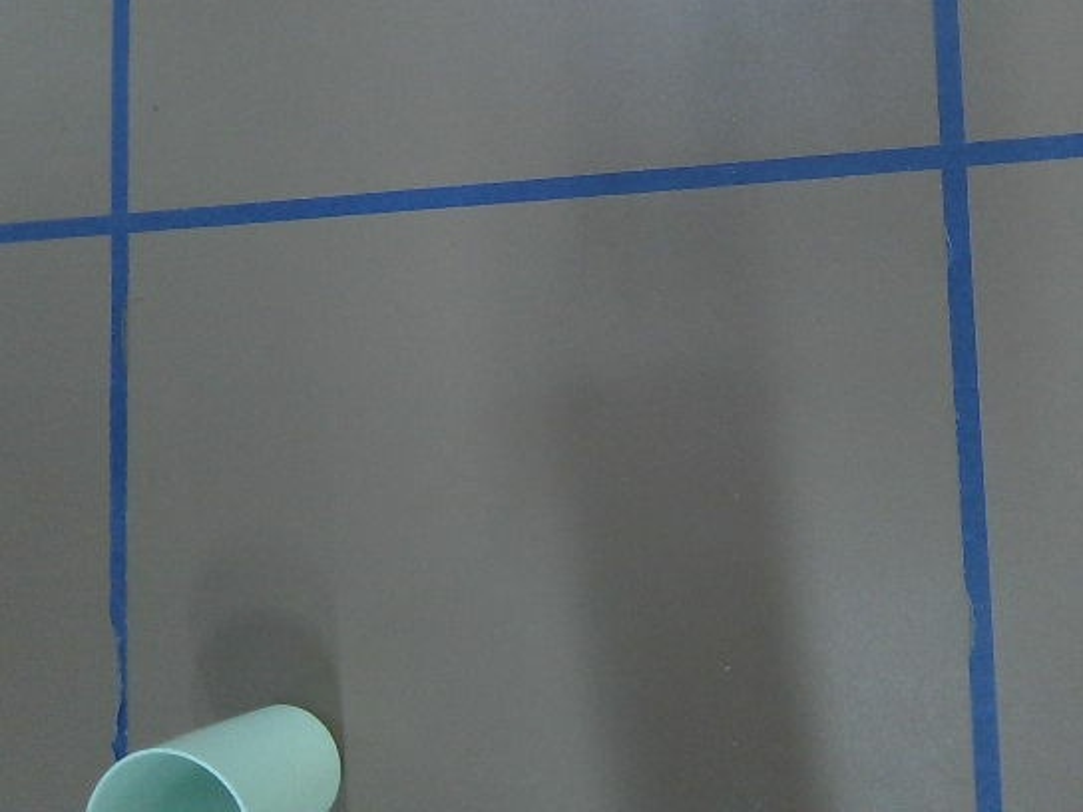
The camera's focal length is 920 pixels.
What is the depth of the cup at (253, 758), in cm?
39.3
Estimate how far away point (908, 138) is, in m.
0.39
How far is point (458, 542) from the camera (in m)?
0.42
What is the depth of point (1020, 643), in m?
0.37
